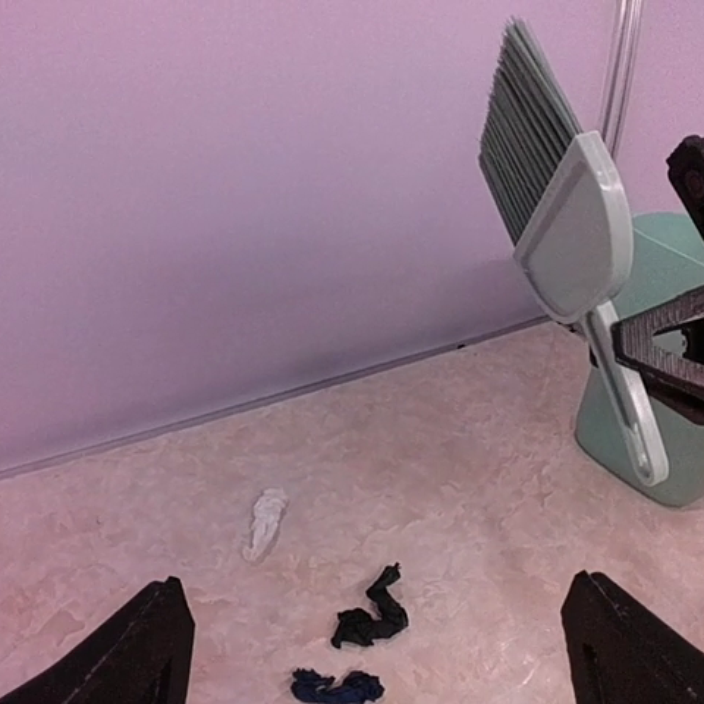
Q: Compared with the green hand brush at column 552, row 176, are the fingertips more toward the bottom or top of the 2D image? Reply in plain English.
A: The fingertips are closer to the bottom edge than the green hand brush at column 552, row 176.
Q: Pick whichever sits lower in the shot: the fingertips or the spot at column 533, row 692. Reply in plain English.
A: The spot at column 533, row 692 is lower in the shot.
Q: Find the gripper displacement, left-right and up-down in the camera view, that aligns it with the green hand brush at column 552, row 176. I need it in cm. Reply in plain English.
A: 7.4 cm right and 6.6 cm up to line up with the green hand brush at column 552, row 176.
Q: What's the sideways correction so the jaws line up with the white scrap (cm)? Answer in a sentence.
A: That's 8.7 cm left.
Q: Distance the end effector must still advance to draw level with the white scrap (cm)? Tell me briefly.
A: Around 27.8 cm to go.
